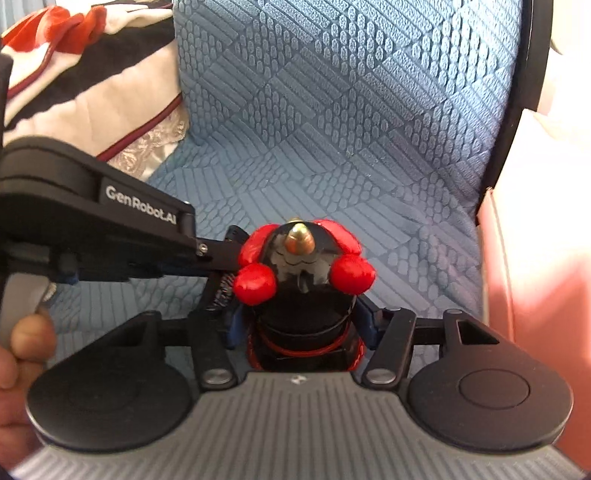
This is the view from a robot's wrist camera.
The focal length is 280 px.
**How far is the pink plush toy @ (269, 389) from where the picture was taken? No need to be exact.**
No pink plush toy in view, so I can't say.

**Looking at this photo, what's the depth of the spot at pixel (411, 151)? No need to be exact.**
27 centimeters.

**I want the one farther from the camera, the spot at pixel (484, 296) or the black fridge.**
This photo doesn't show any black fridge.

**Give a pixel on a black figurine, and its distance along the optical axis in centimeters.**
(300, 296), 10 centimeters

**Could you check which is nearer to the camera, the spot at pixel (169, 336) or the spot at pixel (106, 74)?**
The spot at pixel (169, 336).

